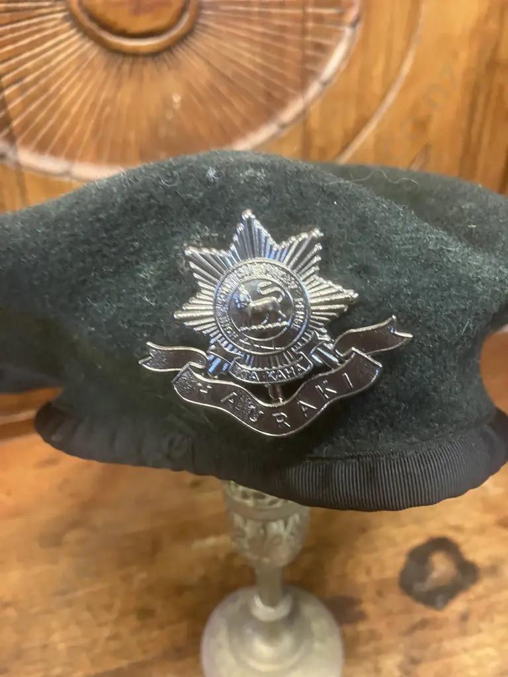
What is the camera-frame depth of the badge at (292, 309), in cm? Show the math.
Opposite edges: (186, 249), (325, 409)
Actual span across the line of sight ≈ 4.3 cm
Span in the image = √((325 − 186)² + (409 − 249)²) = 212 px
Focal length ≈ 550 px
Depth = focal length × actual span ÷ span in the image = 550 × 4.3 ÷ 212 = 11.2 cm
